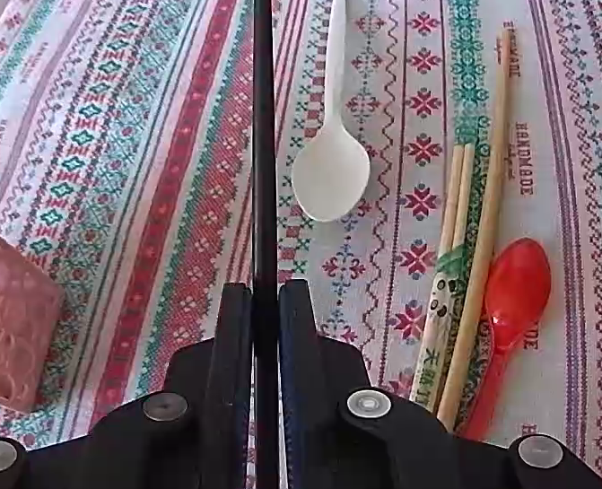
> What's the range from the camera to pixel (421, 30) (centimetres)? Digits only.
28.5
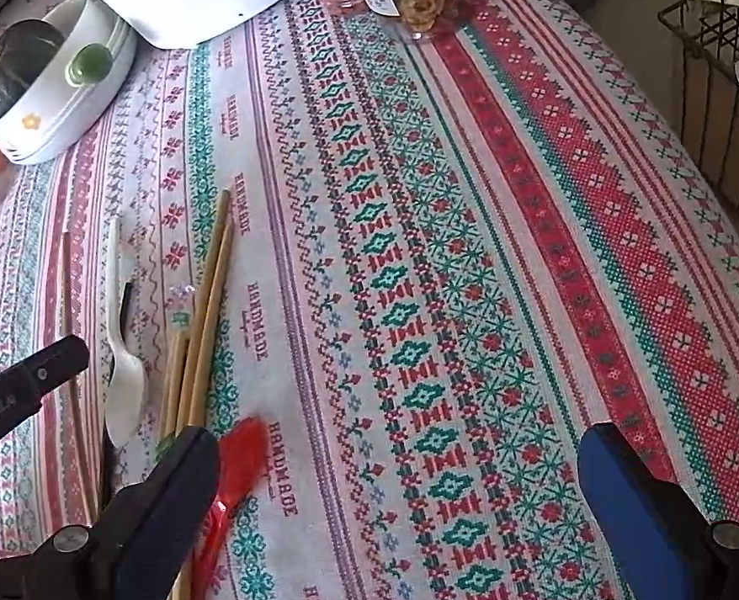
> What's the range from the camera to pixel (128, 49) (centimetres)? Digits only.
36.7
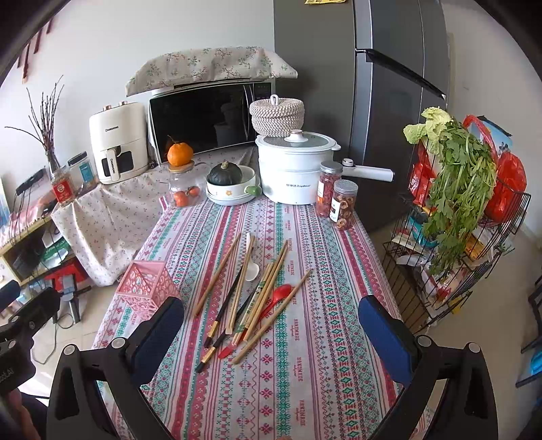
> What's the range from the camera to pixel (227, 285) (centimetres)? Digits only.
39.3
